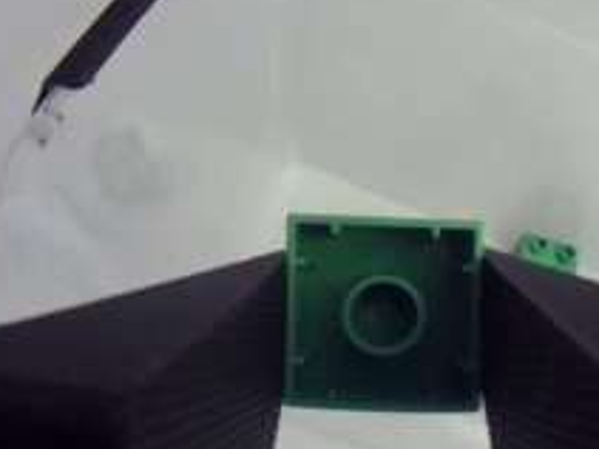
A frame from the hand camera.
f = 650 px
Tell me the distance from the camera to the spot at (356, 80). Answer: 0.293 m
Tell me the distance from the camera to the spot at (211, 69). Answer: 0.224 m
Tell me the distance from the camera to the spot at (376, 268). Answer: 0.102 m
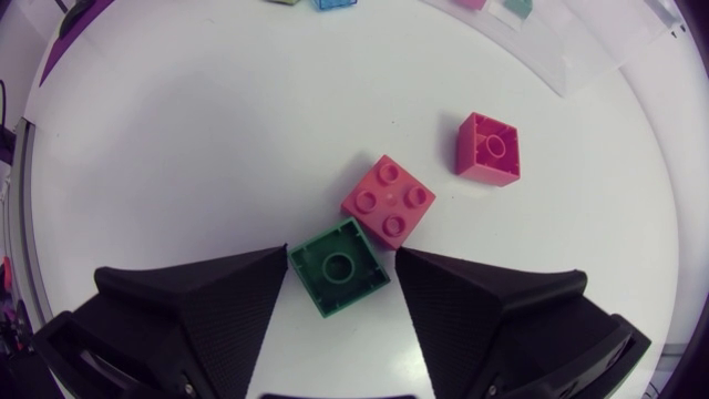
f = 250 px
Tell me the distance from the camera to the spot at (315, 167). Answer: 0.132 m
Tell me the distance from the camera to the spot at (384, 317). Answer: 0.113 m
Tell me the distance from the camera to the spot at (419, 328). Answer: 0.087 m
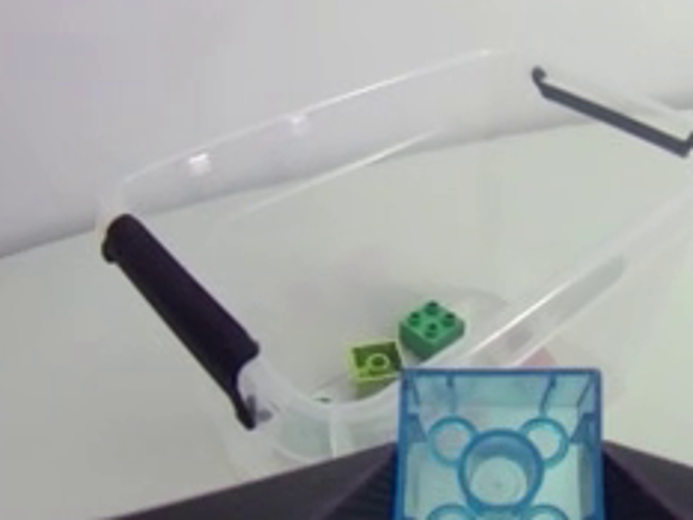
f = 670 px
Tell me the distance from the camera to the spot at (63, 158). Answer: 0.565 m
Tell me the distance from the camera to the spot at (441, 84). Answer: 0.394 m
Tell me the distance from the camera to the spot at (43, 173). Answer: 0.565 m
